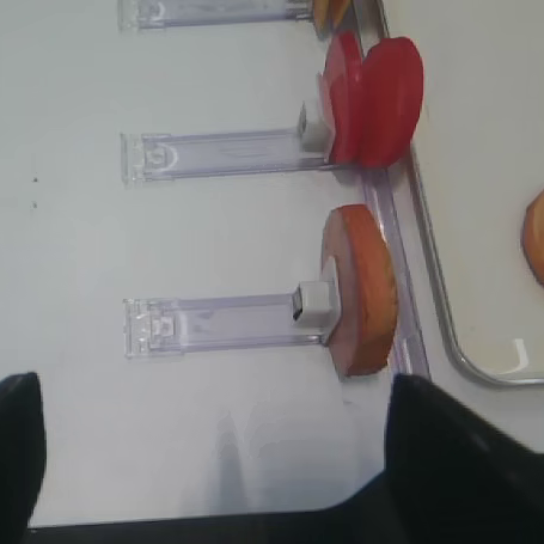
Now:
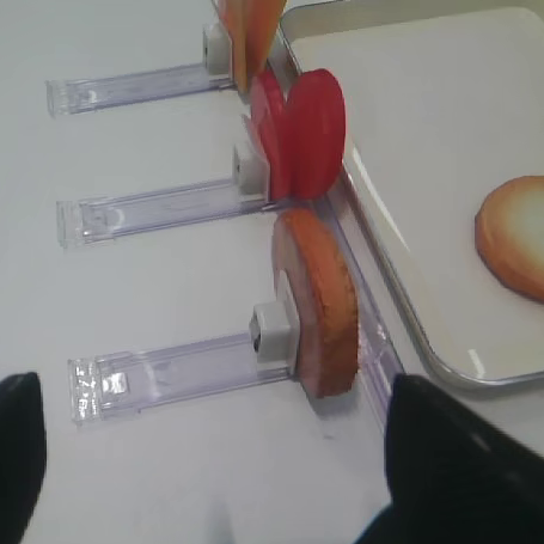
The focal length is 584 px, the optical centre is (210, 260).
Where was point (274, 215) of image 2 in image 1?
[330, 175]
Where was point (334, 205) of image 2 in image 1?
[391, 177]
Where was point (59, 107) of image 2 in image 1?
[128, 18]
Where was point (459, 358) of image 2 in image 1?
[482, 348]
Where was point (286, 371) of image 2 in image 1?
[319, 338]
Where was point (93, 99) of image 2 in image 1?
[162, 15]
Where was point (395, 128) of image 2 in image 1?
[469, 93]
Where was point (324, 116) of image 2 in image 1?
[401, 95]
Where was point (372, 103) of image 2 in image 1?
[452, 59]
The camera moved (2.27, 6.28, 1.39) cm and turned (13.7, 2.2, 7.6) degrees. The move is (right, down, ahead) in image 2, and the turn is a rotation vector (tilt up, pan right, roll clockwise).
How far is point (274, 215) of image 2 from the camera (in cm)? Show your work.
Same point in image 1: (330, 175)
Lens distortion: small
With the camera's turn undone = (330, 175) rotated by (-13.7, -2.2, -7.6) degrees = (303, 302)
Parallax in y = 302 - 215 = 87 px
Pixels from centre = 302 - 260 = 42 px
Depth = (focal length · move down - pixels from centre · move ahead) / parallax = (584 · 6.28 - 42 · 1.39) / 87 = (3667.52 - 58.38) / 87 = 3609.14 / 87 = 41.5 cm
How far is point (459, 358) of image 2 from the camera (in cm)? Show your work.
Same point in image 1: (482, 348)
Lens distortion: small
With the camera's turn undone = (482, 348) rotated by (-13.7, -2.2, -7.6) degrees = (489, 457)
Parallax in y = 457 - 358 = 99 px
Pixels from centre = 457 - 260 = 197 px
Depth = (focal length · move down - pixels from centre · move ahead) / parallax = (584 · 6.28 - 197 · 1.39) / 99 = (3667.52 - 273.83) / 99 = 3393.69 / 99 = 34.3 cm
